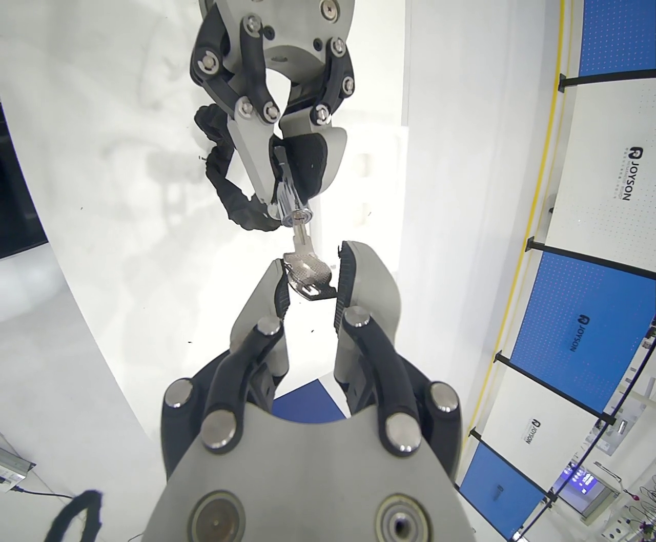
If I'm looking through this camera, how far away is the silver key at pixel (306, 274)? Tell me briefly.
Close to 0.124 m.
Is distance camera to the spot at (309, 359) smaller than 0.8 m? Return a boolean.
true
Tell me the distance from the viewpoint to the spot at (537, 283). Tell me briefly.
Depth: 2.404 m.
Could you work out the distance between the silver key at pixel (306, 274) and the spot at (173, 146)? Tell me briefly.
Around 0.329 m.
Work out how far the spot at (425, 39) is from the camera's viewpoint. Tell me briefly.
1.154 m or so.
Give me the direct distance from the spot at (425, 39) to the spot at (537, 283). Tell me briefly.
Looks like 2.539 m.
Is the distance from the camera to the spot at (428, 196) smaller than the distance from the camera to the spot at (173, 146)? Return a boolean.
false
